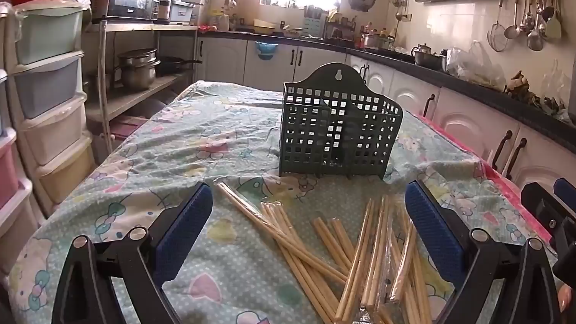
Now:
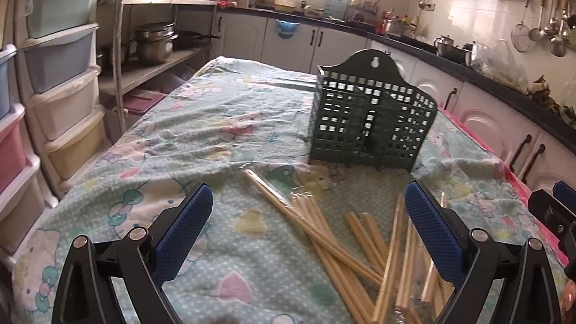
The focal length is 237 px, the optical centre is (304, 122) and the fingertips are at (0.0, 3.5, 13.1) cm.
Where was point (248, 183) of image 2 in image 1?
[220, 195]
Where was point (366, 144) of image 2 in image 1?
[337, 154]
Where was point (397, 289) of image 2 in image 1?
[363, 288]
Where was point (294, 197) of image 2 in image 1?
[263, 206]
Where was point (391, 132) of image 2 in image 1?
[358, 141]
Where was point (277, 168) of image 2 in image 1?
[248, 181]
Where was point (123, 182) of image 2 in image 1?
[107, 196]
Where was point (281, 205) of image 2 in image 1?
[250, 214]
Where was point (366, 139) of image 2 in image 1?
[335, 149]
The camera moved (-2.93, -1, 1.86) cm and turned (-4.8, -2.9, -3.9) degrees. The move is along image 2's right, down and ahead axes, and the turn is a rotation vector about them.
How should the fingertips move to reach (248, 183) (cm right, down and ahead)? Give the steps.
Match in image 1: (220, 195)
Lens distortion: too large to triangulate
Estimated depth: about 26.1 cm
Right of the camera: about -6.6 cm
Down from the camera: about 7.0 cm
From the fingertips = (right, down, depth) - fingertips = (-6.6, 7.0, 26.1) - (0.0, 3.5, 13.1) = (-6.6, 3.5, 13.0) cm
If I closed now, would that point be between the fingertips? no
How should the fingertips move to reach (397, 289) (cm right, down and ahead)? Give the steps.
Match in image 1: (363, 288)
Lens distortion: too large to triangulate
Estimated depth: about 15.4 cm
Right of the camera: about 7.9 cm
Down from the camera: about 14.3 cm
From the fingertips = (right, down, depth) - fingertips = (7.9, 14.3, 15.4) - (0.0, 3.5, 13.1) = (7.9, 10.8, 2.3) cm
If I closed now, would that point be between the fingertips? no
